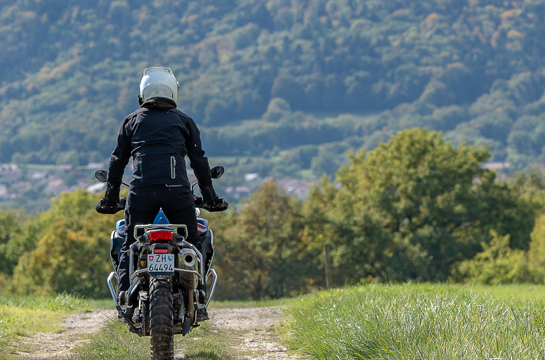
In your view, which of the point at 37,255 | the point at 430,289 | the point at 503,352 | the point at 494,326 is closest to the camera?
the point at 503,352

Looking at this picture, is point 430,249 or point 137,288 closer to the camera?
point 137,288

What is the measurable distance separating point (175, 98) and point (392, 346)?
329 cm

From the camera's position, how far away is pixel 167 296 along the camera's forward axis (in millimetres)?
9444

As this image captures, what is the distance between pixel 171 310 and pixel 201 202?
1227 millimetres

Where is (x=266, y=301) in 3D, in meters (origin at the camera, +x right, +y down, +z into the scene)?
(-0.14, 2.75, 23.79)

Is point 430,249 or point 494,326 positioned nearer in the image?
point 494,326

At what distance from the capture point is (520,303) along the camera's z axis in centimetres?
1347

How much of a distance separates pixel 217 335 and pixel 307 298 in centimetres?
613

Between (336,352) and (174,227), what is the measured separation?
187 centimetres

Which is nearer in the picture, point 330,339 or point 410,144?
point 330,339

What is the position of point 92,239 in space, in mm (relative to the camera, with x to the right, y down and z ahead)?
(-10660, 3532, 62141)

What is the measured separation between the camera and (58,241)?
62.5 m

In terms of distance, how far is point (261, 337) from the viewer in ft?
43.4

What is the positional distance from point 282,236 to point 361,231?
5.25m

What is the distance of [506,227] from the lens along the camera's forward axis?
2905 inches

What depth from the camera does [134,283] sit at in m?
9.72

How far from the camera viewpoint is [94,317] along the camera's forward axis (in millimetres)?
16837

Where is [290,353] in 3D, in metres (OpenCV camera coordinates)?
(0.19, 1.88, 11.36)

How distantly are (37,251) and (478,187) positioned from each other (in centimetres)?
3037

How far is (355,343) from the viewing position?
9461mm

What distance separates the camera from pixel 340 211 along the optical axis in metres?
70.6

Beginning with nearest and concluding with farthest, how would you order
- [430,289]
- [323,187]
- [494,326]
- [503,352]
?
[503,352], [494,326], [430,289], [323,187]
